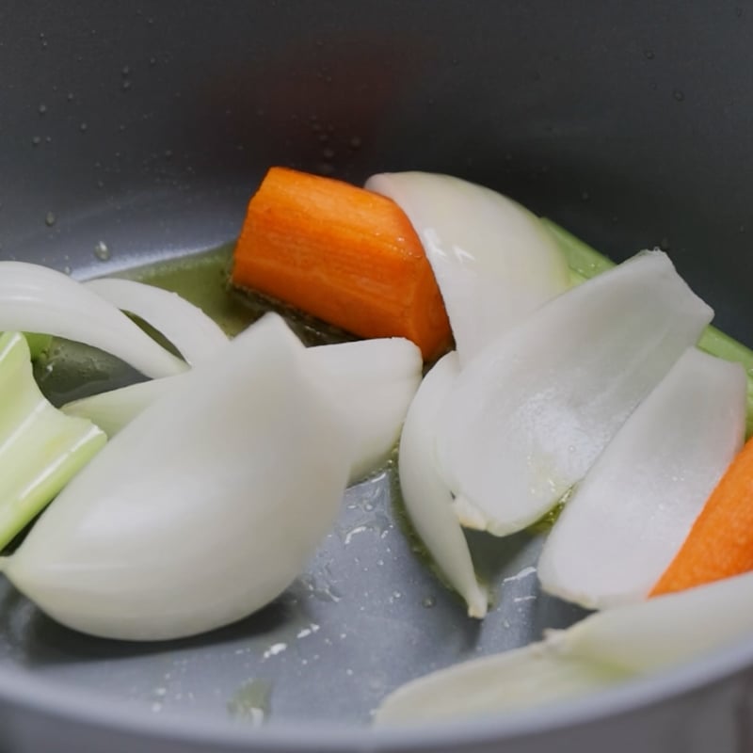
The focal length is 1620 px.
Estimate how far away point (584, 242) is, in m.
0.365
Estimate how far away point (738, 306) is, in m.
0.349
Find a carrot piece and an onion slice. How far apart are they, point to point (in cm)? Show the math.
Carrot piece: pixel (340, 258), depth ~ 33.7 cm
Onion slice: pixel (344, 376), depth ~ 31.3 cm
Offset across the image ~ 2.5 cm
Depth offset = 33.7 - 31.3 = 2.4 cm
Total distance = sqrt(offset across the image**2 + depth offset**2) = sqrt(2.5**2 + 2.4**2) = 3.5 cm
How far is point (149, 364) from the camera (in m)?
0.317
